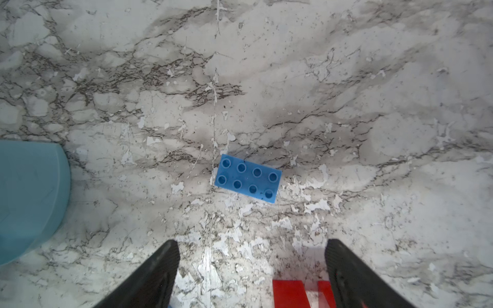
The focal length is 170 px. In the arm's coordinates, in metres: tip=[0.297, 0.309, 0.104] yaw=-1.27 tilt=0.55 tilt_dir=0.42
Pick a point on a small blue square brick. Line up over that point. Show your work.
Small blue square brick: at (250, 179)
Spot straight below the gripper: (255, 210)
Offset right in the image: about -0.003 m
Offset up in the image: about 0.033 m
Image right, in the arm's axes = (cos(yaw), sin(yaw)) = (cos(-1.27), sin(-1.27)) = (0.296, -0.955)
Image up, in the arm's axes = (-sin(yaw), cos(yaw)) = (0.955, 0.296)
Move = offset right * image right + offset up * image up = -0.003 * (0.296, -0.955) + 0.033 * (0.955, 0.296) = (0.031, 0.013) m
Goal = tip + move = (0.297, 0.309) + (0.031, 0.013) = (0.328, 0.322) m
Distance to move = sqrt(0.031^2 + 0.013^2) = 0.034 m
Already lined up (within 0.02 m)? 0.034 >= 0.02, so no
